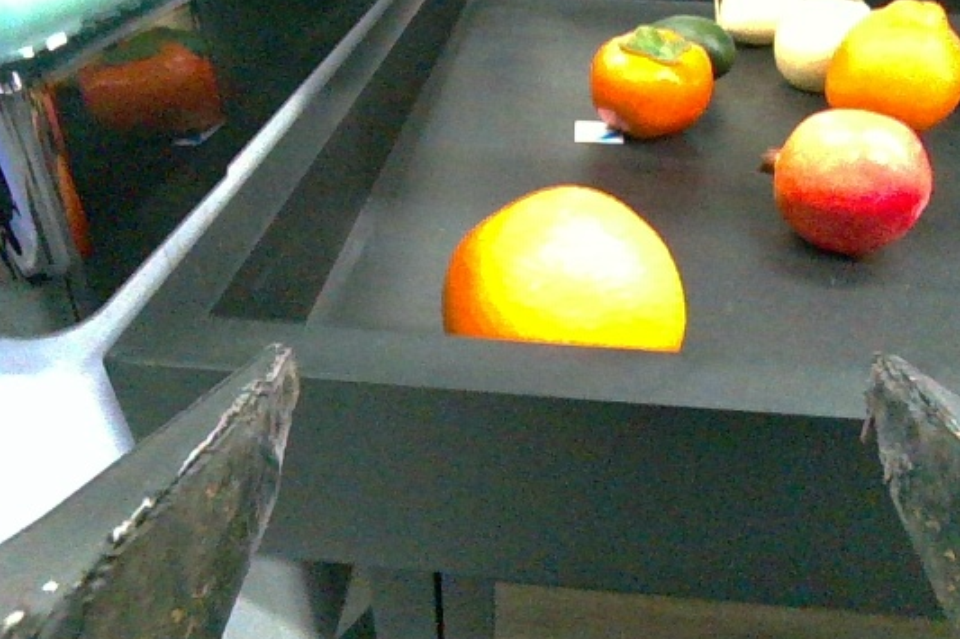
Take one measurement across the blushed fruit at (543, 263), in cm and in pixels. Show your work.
Actual size: about 8.7 cm
Opposite edges: (453, 257), (680, 273)
Size in the image = sqrt((680 - 453)^2 + (273 - 257)^2) = 228 px
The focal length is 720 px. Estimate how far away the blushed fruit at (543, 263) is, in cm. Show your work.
Distance from the camera = focal length * actual size / size in the image = 720 * 8.7 / 228 = 27.5 cm
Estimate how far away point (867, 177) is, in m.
0.36
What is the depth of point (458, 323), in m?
0.27
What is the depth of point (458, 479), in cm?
22.7
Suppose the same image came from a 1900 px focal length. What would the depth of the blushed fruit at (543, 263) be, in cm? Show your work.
Distance from the camera = focal length * actual size / size in the image = 1900 * 8.7 / 228 = 72.5 cm
